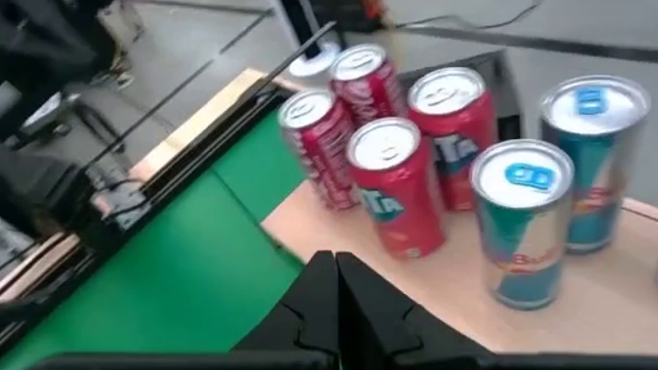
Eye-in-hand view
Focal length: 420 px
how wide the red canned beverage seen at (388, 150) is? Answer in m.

I'd put it at 0.057 meters.

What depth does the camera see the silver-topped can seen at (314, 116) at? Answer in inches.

The silver-topped can seen at (314, 116) sits about 14.7 inches away.

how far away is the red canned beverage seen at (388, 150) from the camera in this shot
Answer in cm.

About 31.4 centimeters from the camera.

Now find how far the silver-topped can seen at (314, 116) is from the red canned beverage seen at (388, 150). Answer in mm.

roughly 87 millimeters

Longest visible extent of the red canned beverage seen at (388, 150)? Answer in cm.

It comes to about 12.6 centimeters.

